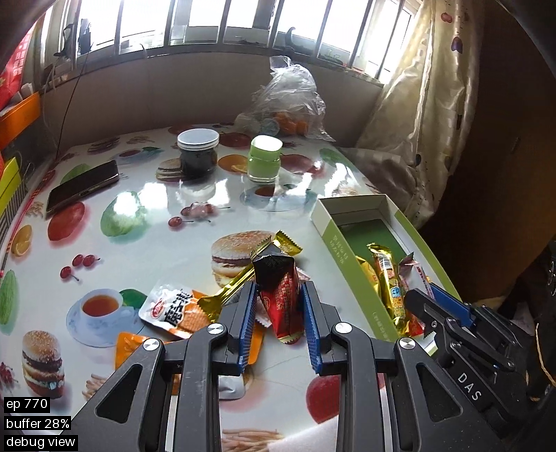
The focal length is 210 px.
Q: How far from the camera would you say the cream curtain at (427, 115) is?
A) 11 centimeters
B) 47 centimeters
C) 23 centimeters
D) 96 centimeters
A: B
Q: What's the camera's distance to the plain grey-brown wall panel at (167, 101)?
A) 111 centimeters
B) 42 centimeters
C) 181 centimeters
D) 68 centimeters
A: B
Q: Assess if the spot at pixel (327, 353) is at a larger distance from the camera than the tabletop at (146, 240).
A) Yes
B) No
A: B
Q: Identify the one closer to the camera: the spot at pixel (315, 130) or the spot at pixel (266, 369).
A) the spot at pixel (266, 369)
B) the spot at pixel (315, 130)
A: A
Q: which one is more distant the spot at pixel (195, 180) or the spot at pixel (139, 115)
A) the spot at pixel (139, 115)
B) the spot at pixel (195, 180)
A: A
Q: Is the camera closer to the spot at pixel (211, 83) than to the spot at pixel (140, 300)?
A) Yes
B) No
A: B
